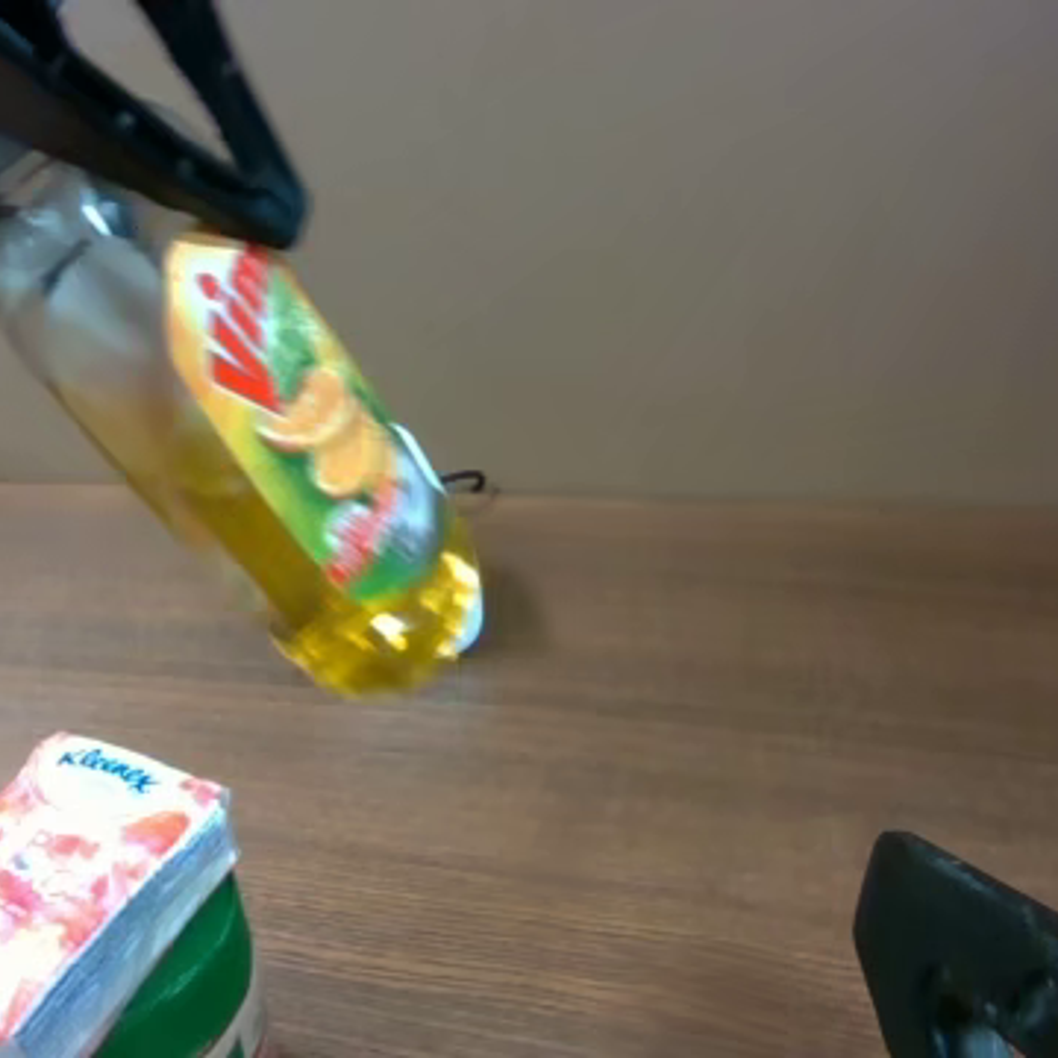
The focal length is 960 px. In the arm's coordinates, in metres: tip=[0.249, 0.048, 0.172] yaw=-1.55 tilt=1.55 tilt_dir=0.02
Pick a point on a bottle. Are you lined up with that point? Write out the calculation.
Bottle: pixel (157, 318)
Going straight down, the gripper lands: below the picture
Offset right in the picture ≈ -0.043 m
Offset up in the picture ≈ 0.104 m
Picture right, in the arm's axes = (cos(yaw), sin(yaw)) = (cos(-1.55), sin(-1.55)) = (0.021, -1.000)
Picture up, in the arm's axes = (-sin(yaw), cos(yaw)) = (1.000, 0.021)
Move = offset right * picture right + offset up * picture up = -0.043 * (0.021, -1.000) + 0.104 * (1.000, 0.021) = (0.103, 0.045) m
Goal = tip + move = (0.249, 0.048) + (0.103, 0.045) = (0.352, 0.093) m
Length of the move = sqrt(0.103^2 + 0.045^2) = 0.112 m
Lined up (within 0.02 m)? 0.112 >= 0.02, so no
